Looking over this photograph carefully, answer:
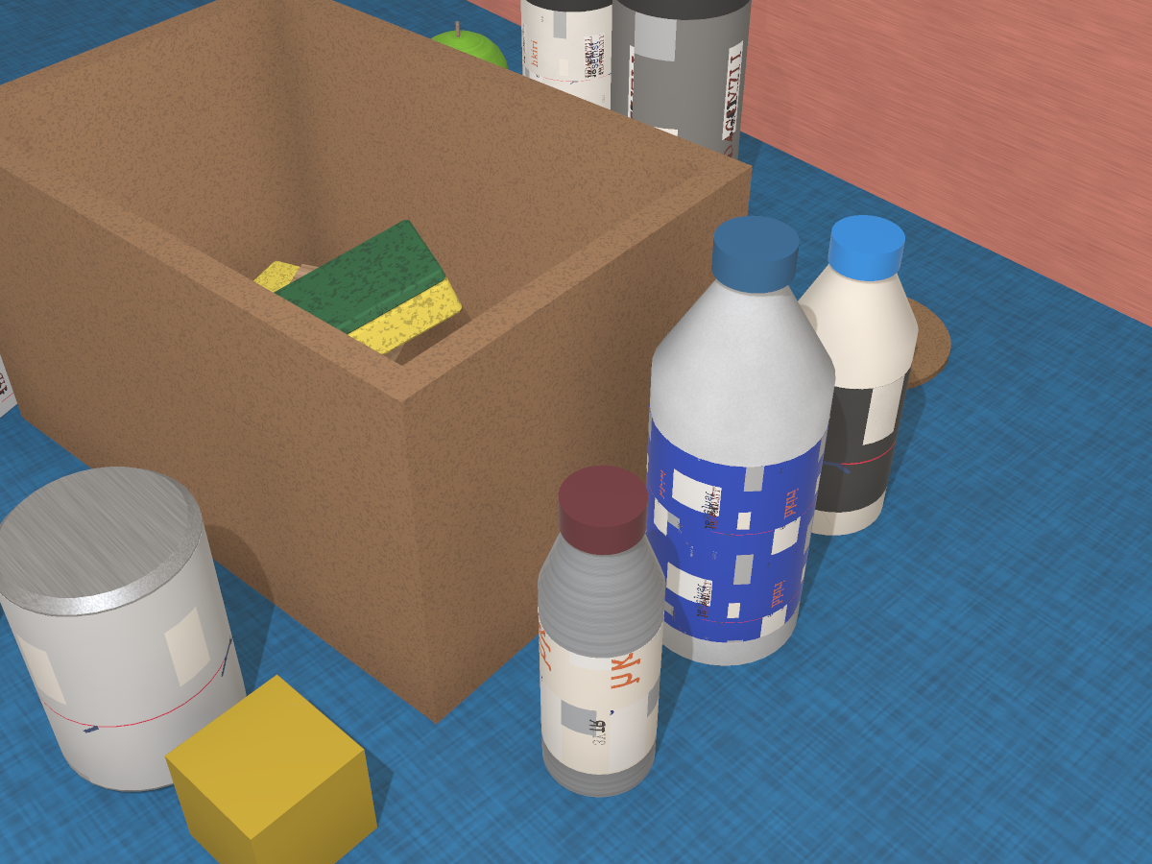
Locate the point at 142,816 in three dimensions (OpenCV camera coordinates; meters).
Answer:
(-0.166, 0.147, 0.519)

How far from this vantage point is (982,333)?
0.753 metres

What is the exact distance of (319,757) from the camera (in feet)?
1.573

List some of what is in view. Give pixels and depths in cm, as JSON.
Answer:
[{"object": "cube", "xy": [274, 782], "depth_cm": 47.2}]

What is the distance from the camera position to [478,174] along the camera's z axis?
653 mm

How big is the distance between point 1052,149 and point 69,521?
0.717 meters

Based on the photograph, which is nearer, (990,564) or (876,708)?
(876,708)

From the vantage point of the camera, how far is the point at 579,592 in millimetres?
458

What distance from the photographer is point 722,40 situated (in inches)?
28.52

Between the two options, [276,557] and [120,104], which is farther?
[120,104]

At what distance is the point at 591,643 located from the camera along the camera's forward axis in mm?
467

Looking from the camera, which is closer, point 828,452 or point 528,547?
point 528,547

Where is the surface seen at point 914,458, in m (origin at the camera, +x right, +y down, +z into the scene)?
(0.169, 0.013, 0.675)

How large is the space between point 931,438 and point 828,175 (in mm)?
262

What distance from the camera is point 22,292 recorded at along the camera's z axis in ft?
2.002

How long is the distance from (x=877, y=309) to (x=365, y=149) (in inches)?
11.45

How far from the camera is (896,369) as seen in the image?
1.887 ft

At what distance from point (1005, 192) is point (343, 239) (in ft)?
1.628
